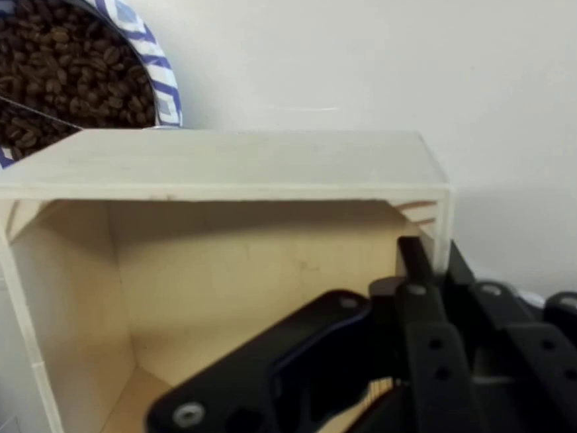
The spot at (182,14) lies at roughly 29.4 cm from the camera.
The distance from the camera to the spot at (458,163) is 31.4 cm.
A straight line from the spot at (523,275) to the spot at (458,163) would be 10.2 cm long.
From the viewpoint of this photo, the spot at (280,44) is 29.5 cm away.
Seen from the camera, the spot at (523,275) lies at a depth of 34.3 cm.
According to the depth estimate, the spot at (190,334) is 23.3 cm from the camera.
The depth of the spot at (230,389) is 9.2 cm.
